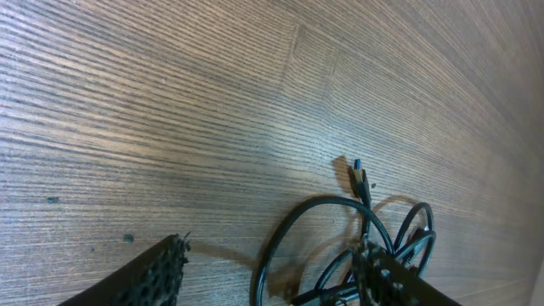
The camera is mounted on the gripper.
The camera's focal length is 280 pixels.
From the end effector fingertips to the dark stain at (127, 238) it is 7.7cm.
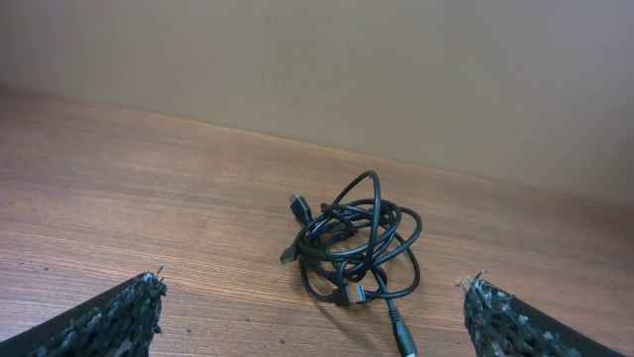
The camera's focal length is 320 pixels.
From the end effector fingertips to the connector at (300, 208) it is 30.1cm.
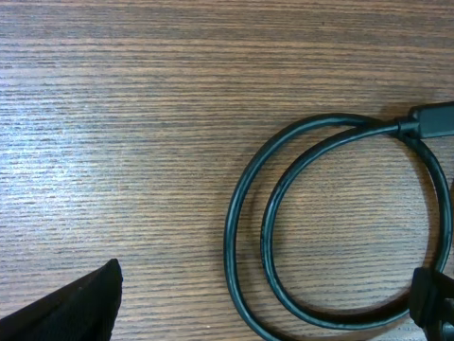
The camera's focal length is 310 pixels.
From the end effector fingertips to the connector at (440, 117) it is 10.6cm.
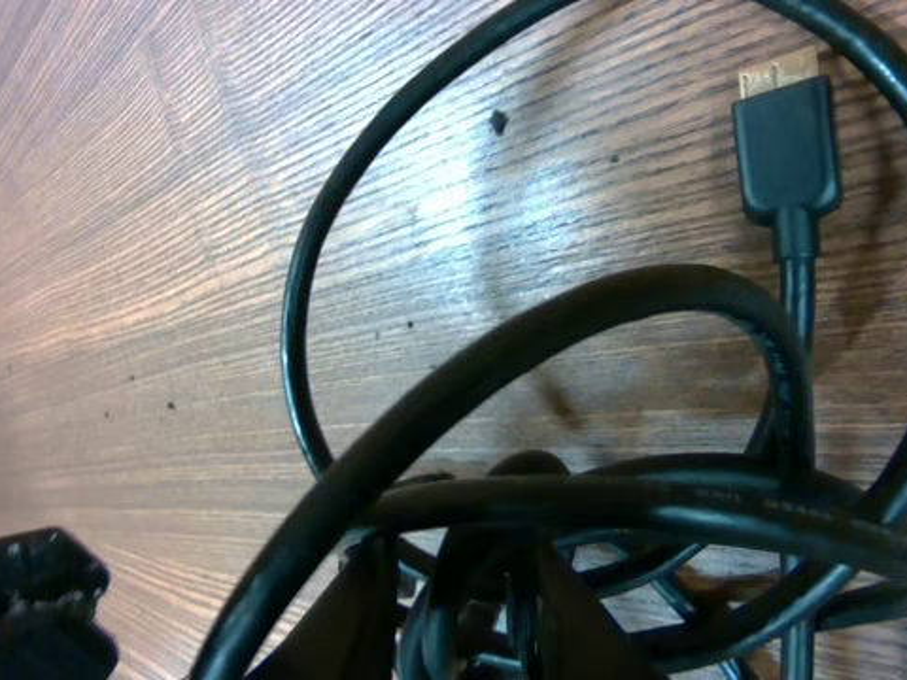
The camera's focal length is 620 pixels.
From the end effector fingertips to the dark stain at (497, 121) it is 9.7cm.
